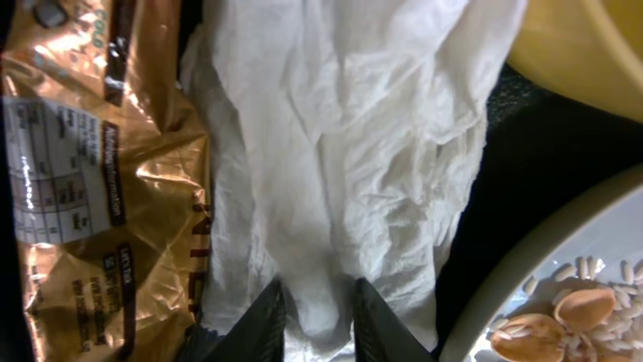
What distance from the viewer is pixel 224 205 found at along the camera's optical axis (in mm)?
82

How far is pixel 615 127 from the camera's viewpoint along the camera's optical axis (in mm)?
92

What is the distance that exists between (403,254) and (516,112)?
5.1 cm

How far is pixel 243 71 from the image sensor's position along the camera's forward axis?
0.068m

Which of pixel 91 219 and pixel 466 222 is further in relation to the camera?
pixel 466 222

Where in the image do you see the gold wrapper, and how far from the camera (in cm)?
(100,201), 6.9 cm

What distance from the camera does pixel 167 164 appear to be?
0.072 m

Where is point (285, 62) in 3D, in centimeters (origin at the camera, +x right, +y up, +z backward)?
(-0.8, 2.4, -6.7)

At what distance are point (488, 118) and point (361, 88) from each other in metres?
0.045

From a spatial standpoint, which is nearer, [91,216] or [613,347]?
[91,216]

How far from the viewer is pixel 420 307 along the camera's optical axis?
9.1 centimetres

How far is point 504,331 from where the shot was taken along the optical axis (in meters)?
0.101

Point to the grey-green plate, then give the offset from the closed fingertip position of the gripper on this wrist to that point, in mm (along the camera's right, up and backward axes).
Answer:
(593, 241), offset (81, 16, 0)

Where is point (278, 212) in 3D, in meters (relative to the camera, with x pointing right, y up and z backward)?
(-0.010, -0.007, -0.077)

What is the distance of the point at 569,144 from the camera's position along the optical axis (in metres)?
0.093

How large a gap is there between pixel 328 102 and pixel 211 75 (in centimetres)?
2.8

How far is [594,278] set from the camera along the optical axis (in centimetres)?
9.9

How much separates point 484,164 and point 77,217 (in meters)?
0.102
